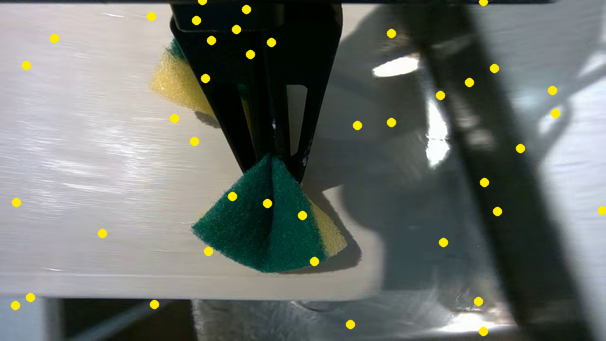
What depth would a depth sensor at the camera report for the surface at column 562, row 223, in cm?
About 19.4 cm.
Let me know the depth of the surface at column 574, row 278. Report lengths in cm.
Estimated at 19.6 cm.
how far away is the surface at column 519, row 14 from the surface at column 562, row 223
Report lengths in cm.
13.6 cm
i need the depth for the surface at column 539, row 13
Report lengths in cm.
I'd estimate 19.6 cm.
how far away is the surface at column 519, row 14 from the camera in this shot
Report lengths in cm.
Estimated at 19.8 cm.
